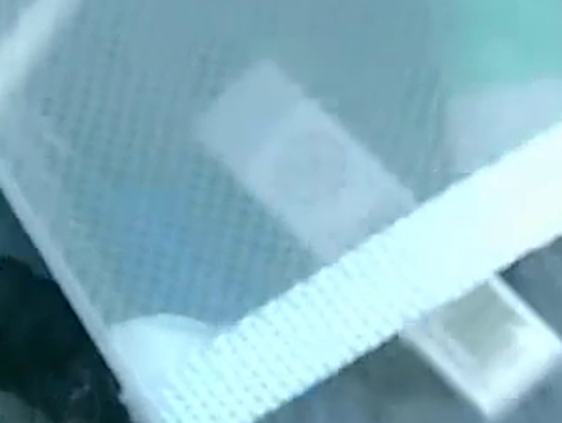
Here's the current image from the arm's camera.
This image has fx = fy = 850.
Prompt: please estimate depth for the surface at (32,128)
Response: About 12.5 cm

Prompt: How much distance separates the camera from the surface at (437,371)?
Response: About 13.7 cm

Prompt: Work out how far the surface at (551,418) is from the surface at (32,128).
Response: About 9.2 cm

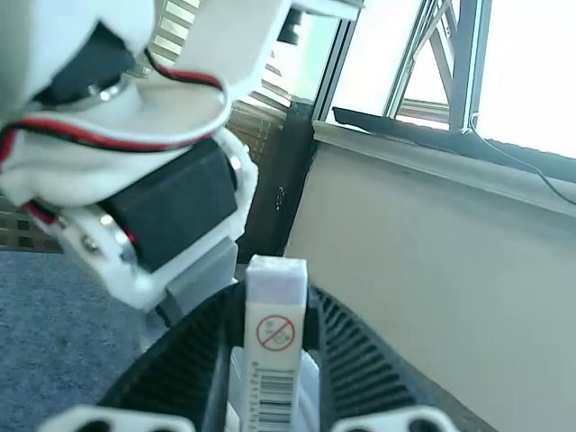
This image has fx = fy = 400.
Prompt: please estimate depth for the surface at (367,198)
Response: About 65.8 cm

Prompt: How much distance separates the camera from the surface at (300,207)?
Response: About 79.1 cm

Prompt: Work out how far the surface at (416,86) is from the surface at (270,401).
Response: About 71.5 cm

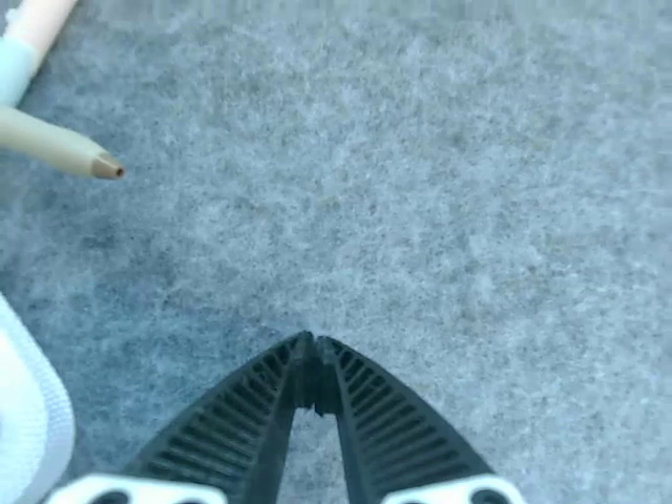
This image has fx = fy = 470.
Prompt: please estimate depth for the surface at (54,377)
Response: About 11.3 cm

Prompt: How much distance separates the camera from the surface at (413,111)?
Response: About 15.1 cm

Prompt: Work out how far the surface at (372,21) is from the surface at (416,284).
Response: About 8.8 cm

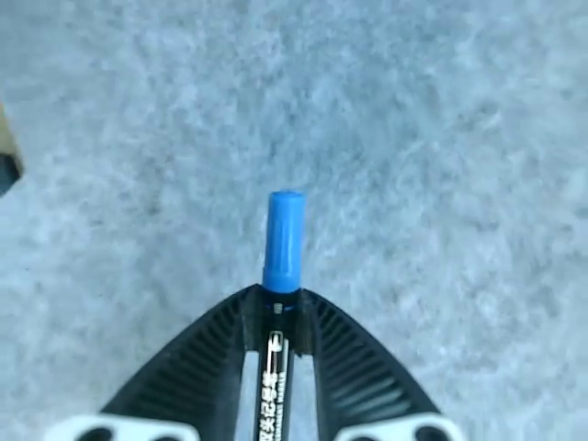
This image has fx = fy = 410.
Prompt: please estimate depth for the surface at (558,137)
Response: About 14.8 cm

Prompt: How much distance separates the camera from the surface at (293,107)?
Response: About 13.7 cm

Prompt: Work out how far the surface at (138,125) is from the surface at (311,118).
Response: About 5.6 cm

